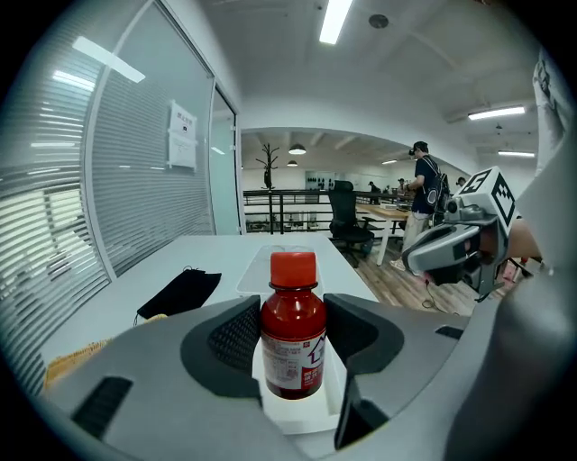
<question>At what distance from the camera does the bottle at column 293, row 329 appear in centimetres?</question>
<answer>Maybe 6.9 centimetres.</answer>
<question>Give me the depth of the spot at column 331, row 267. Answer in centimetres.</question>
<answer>Somewhere near 50.4 centimetres.</answer>
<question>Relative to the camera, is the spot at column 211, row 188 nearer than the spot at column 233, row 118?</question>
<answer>Yes</answer>
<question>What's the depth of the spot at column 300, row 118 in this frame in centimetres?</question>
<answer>Approximately 193.5 centimetres.</answer>
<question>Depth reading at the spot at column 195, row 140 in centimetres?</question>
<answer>Maybe 87.2 centimetres.</answer>
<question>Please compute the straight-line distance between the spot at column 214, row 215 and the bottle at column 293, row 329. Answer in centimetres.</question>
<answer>roughly 149.6 centimetres</answer>
